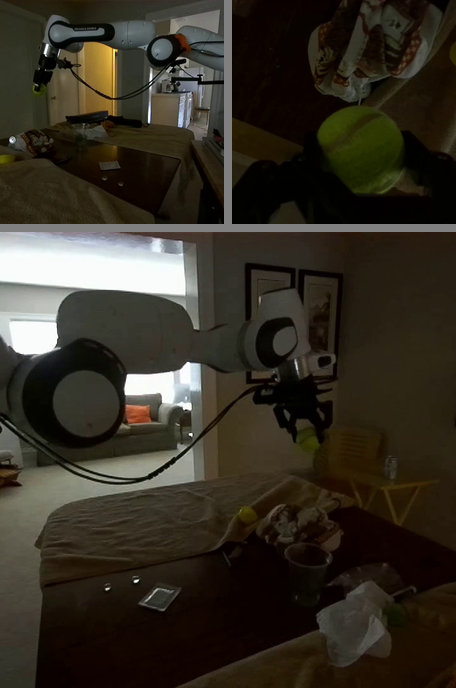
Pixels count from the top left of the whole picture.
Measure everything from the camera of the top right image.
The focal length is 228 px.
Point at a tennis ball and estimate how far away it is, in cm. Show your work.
Location: (362, 152)
Endpoints: (326, 163), (402, 137)
Size in pixels = √((402 - 326)² + (163 - 137)²) = 80 px
True size ≈ 5.1 cm
Depth = focal length · true size / size in pixels = 228 · 5.1 / 80 = 14.5 cm
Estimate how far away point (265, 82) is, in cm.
49.9
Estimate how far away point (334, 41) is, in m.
0.356
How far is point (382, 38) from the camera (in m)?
0.324
